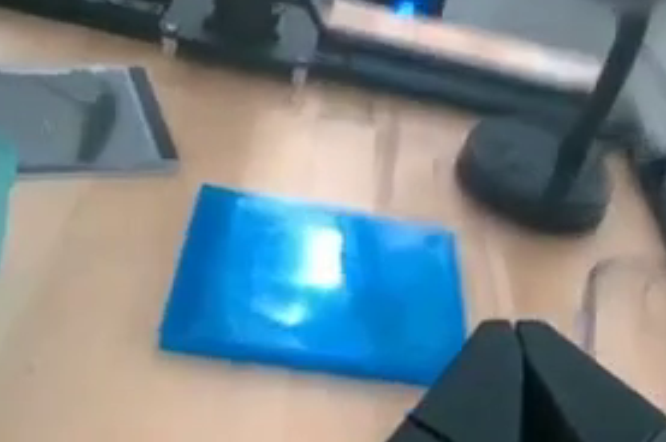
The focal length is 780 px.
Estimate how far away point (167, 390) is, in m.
0.388
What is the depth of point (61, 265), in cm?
42.9
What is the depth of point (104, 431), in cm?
36.0
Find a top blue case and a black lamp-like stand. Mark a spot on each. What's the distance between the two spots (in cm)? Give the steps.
Top blue case: pixel (316, 289), depth ≈ 46.5 cm
Black lamp-like stand: pixel (530, 169), depth ≈ 61.0 cm
Offset in the image plane ≈ 16.8 cm
Depth offset = 61.0 - 46.5 = 14.5 cm
Straight-line distance = √(offset in the image plane² + depth offset²) = √(16.8² + 14.5²) = 22.2 cm
